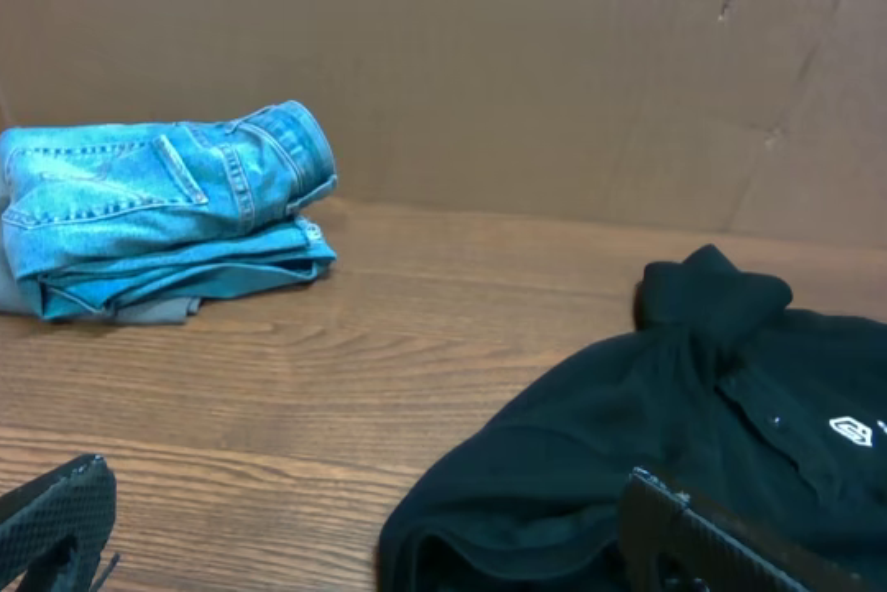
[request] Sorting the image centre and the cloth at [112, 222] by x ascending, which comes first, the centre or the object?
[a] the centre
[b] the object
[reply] b
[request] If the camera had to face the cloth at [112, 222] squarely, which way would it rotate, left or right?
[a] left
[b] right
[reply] a
